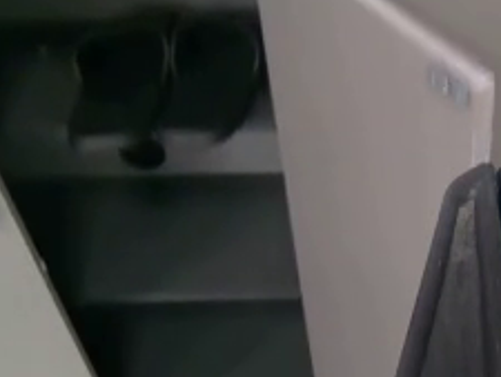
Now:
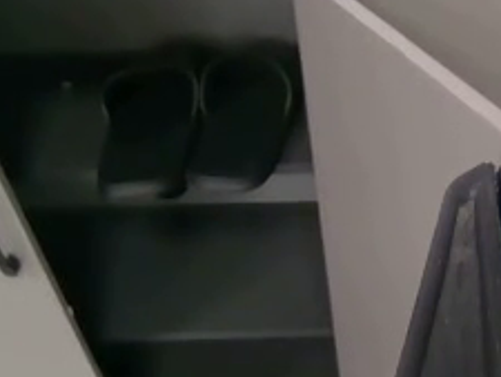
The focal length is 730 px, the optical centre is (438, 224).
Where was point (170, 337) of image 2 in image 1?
[144, 299]
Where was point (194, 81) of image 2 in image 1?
[165, 41]
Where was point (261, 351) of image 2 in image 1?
[238, 320]
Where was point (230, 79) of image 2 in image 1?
[200, 41]
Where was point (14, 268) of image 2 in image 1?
out of view
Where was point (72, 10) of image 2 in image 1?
out of view
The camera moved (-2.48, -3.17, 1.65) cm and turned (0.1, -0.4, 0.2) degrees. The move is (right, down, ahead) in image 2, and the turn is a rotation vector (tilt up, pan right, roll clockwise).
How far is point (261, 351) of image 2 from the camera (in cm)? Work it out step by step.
Match in image 1: (238, 320)
Lens distortion: small
With the camera's turn undone = (238, 320) rotated by (-0.1, 0.4, -0.2) degrees = (244, 322)
Parallax in y = 322 - 351 = -29 px
Pixels from centre = 322 - 224 = 98 px
Depth = (focal length * move down - pixels from centre * move ahead) / parallax = (730 * (-3.17) - 98 * 1.65) / (-29) = (-2314.1 - 161.7) / (-29) = -2475.8 / (-29) = 85.4 cm
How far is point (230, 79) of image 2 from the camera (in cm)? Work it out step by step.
Match in image 1: (200, 41)
Lens distortion: small
With the camera's turn undone = (200, 41) rotated by (-0.1, 0.4, -0.2) degrees = (205, 44)
Parallax in y = 44 - 79 = -35 px
Pixels from centre = 44 - 224 = -180 px
Depth = (focal length * move down - pixels from centre * move ahead) / parallax = (730 * (-3.17) - (-180) * 1.65) / (-35) = (-2314.1 - (-297)) / (-35) = -2017.1 / (-35) = 57.6 cm
